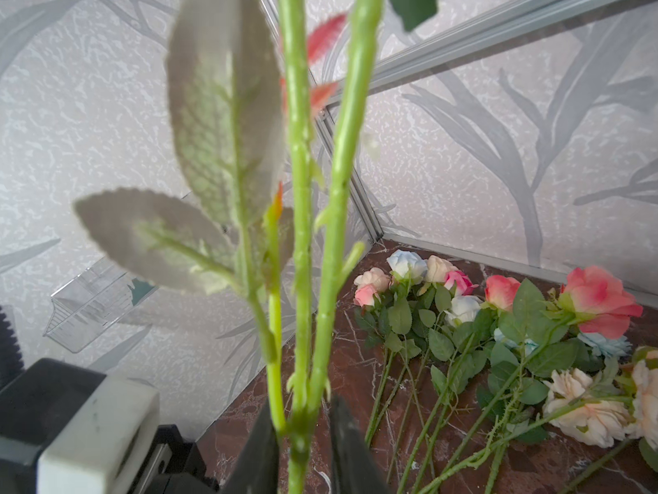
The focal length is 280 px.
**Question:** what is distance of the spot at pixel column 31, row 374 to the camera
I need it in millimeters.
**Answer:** It's roughly 83 mm from the lens.

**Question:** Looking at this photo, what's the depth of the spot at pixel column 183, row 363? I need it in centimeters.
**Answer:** It's about 61.9 cm away.

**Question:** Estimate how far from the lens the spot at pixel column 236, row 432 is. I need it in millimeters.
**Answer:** About 571 mm.

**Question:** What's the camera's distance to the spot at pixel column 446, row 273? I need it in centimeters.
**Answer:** Maybe 56.2 cm.

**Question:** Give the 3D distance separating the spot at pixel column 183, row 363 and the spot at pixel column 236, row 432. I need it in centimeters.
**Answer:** Best guess: 19.0 cm.

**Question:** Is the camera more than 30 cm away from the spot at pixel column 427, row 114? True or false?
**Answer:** True

